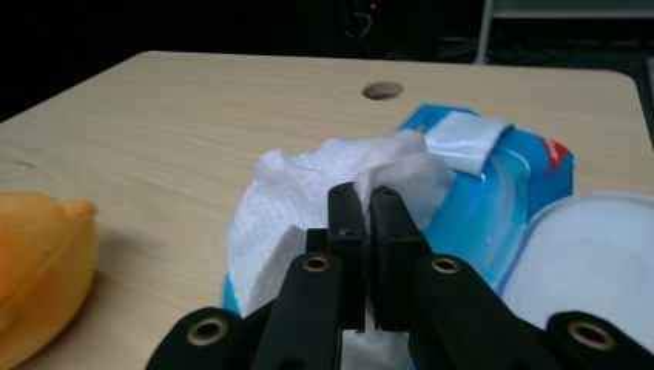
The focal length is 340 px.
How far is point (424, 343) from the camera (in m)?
0.068
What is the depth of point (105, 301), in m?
0.241
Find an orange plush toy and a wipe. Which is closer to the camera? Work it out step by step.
Orange plush toy: at (48, 239), depth ≈ 20.1 cm
Wipe: at (283, 205), depth ≈ 11.9 cm
Depths: 11.9 < 20.1
Answer: wipe
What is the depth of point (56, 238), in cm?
20.5
